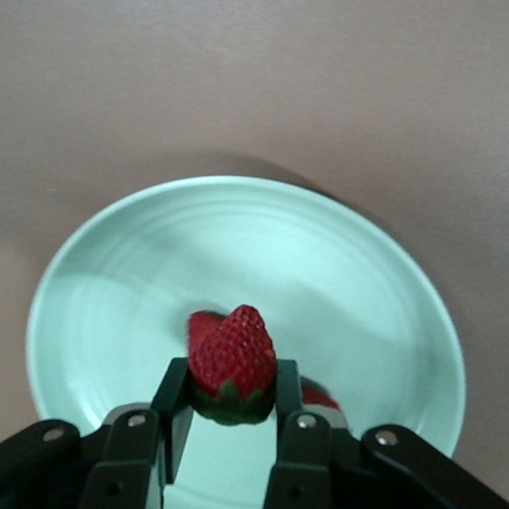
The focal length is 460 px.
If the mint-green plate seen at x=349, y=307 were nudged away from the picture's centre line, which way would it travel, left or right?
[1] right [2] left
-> 1
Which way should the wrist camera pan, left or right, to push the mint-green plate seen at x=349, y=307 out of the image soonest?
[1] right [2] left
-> 2
